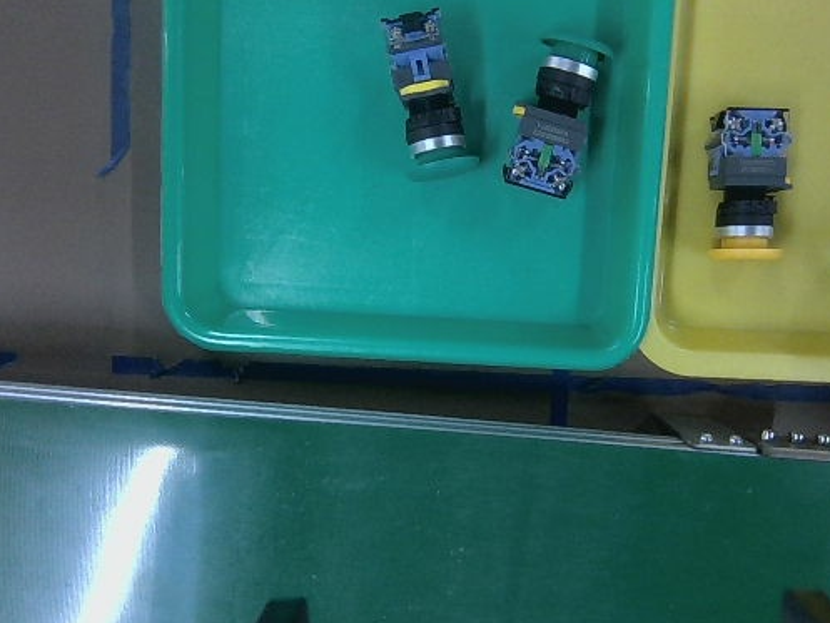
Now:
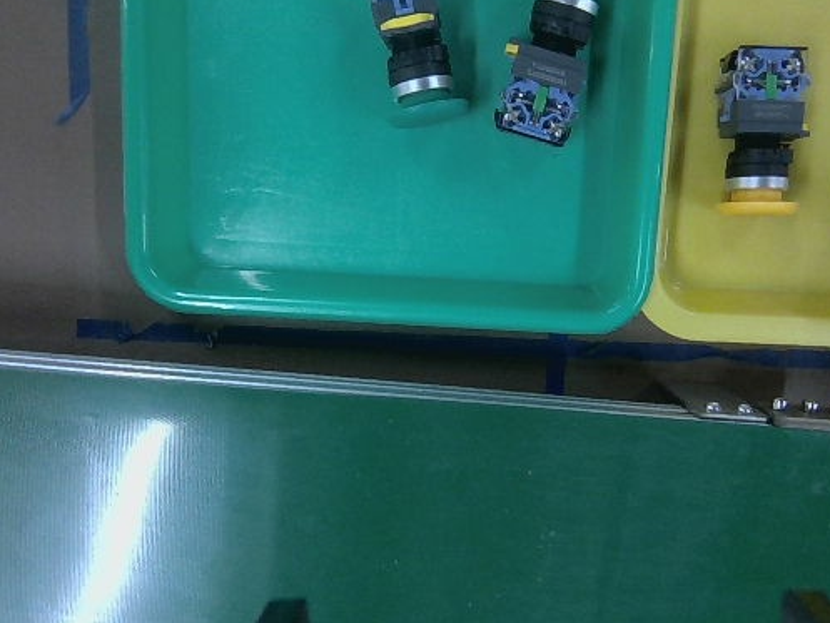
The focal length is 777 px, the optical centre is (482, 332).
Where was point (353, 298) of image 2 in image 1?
[371, 337]
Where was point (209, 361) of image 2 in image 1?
[235, 395]
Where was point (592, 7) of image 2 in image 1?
[591, 74]
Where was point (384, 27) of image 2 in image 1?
[403, 92]
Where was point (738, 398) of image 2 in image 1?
[730, 429]
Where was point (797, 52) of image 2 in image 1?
[780, 113]
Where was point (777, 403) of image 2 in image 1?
[765, 434]
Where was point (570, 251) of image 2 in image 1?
[572, 293]
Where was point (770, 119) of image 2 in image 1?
[756, 173]
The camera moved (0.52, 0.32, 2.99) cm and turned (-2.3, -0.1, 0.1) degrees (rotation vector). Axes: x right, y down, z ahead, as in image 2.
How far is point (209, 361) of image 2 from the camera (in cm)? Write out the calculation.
Match in image 1: (235, 395)
Lens distortion: small
Without the rotation = (235, 395) rotated by (2.3, 0.1, -0.1) degrees = (237, 364)
Parallax in x = 237 - 209 = 28 px
Pixels from centre = 237 - 482 = -245 px
Depth = (focal length × move right - pixels from centre × move ahead) / parallax = (777 × 0.52 - (-245) × 2.99) / 28 = (404.04 - (-732.55)) / 28 = 1136.59 / 28 = 40.6 cm
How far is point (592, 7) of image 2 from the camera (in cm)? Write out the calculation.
Match in image 1: (591, 74)
Lens distortion: small
Without the rotation = (591, 74) rotated by (2.3, 0.1, -0.1) degrees = (593, 39)
Parallax in y = 39 - 7 = 32 px
Pixels from centre = 39 - 332 = -293 px
Depth = (focal length × move down - pixels from centre × move ahead) / parallax = (777 × 0.32 - (-293) × 2.99) / 32 = (248.64 - (-876.07)) / 32 = 1124.71 / 32 = 35.1 cm
